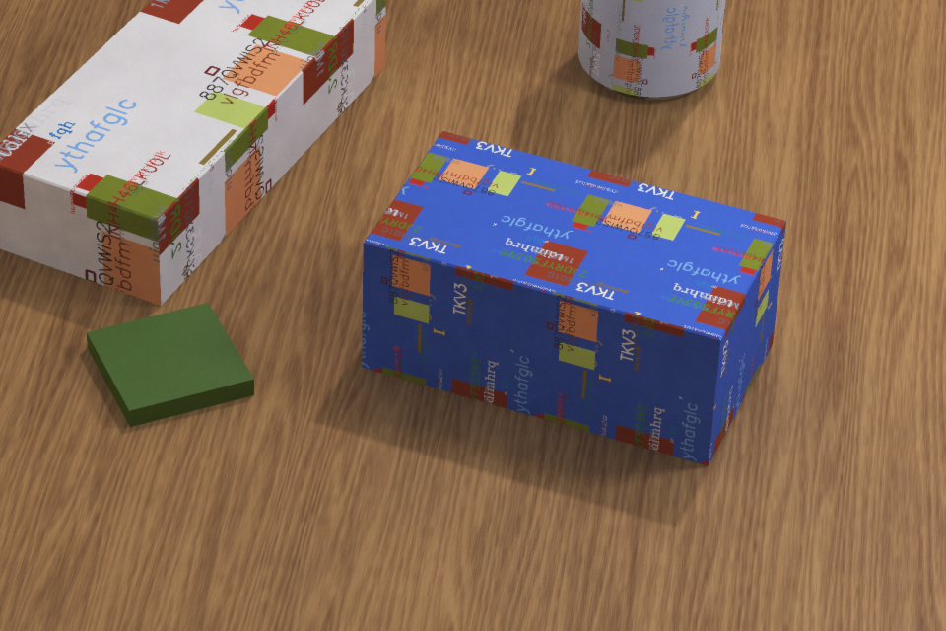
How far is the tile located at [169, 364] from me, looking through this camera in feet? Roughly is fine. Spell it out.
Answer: five feet
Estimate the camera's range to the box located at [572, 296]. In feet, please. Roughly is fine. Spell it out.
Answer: four feet
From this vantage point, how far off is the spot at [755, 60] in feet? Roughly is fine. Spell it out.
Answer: five feet
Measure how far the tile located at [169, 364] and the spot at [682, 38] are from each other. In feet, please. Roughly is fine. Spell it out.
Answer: one foot
